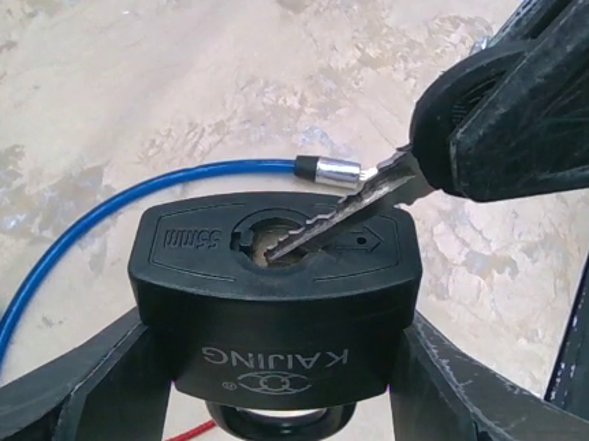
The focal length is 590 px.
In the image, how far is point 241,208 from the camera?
0.121 metres

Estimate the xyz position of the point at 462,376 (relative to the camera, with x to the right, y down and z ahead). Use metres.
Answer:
(0.027, 0.025, 0.093)

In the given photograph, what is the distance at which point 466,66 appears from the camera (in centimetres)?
9.6

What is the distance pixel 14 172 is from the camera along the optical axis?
0.550 metres

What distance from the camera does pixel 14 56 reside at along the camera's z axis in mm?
638

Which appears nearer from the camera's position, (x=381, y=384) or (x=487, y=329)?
(x=381, y=384)

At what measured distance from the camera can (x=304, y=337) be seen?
0.369 ft

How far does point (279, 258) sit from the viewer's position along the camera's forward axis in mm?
112

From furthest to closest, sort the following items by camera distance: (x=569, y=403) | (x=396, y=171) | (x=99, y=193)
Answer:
(x=99, y=193) > (x=569, y=403) > (x=396, y=171)

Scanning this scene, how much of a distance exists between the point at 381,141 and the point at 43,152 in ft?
1.078

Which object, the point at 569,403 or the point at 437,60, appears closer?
the point at 569,403

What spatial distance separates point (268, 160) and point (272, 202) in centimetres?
43.9

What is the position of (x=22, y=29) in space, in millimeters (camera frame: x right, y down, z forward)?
(-305, -215, 663)

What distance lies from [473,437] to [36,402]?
0.196 ft

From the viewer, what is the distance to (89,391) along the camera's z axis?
0.291ft

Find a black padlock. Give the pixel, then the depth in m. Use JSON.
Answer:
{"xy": [278, 294], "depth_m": 0.106}

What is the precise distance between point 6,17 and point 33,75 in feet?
0.360

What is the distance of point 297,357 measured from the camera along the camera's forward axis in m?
0.116
